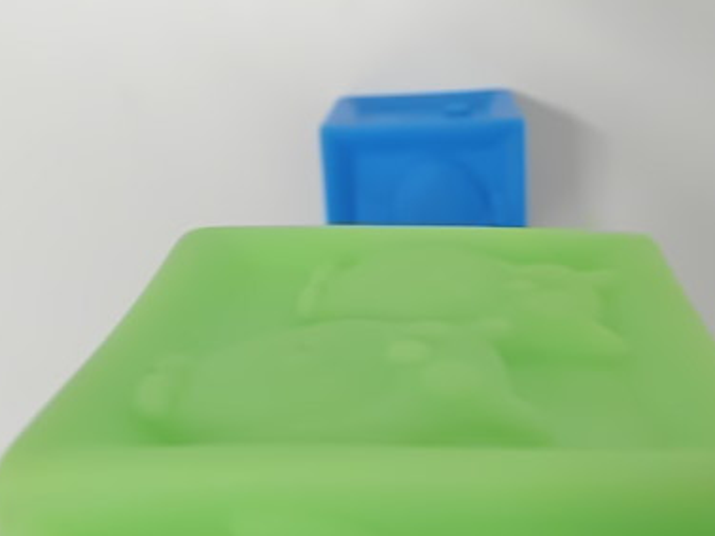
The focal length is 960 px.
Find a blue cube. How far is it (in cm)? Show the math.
Pixel: (417, 158)
Endpoints: (322, 157), (524, 157)
Apparent span = 524 - 322 = 202 px
Actual span: about 5.3 cm
Depth = focal length * actual span / apparent span = 960 * 5.3 / 202 = 25.2 cm
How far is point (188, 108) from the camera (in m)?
0.299
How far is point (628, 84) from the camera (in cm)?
29.8
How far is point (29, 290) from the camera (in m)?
0.316
